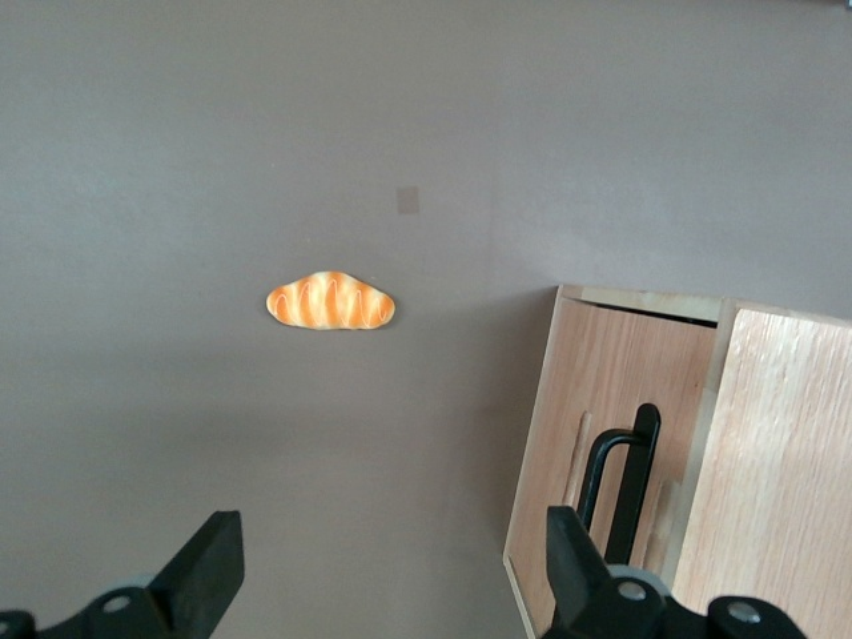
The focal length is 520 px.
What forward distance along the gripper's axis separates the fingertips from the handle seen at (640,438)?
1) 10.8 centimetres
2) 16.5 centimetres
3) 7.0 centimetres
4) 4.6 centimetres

2

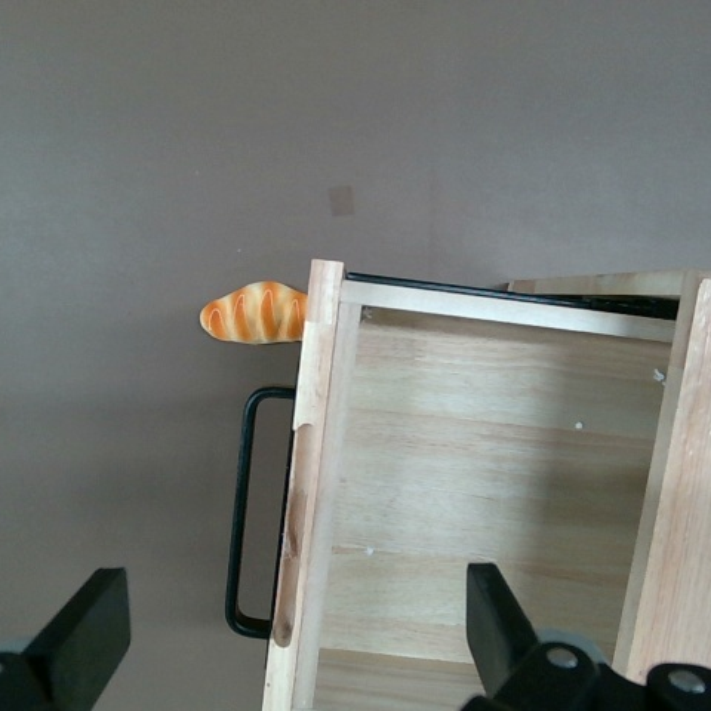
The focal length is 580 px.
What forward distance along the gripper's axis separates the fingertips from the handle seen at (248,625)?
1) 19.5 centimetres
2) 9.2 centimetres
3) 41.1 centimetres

1

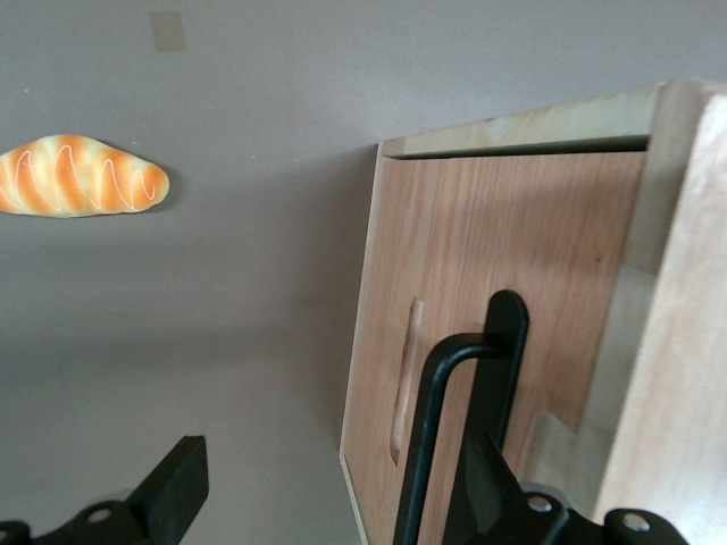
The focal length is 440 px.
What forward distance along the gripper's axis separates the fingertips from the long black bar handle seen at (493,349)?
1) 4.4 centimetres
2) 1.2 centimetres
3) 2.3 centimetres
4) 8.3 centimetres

3

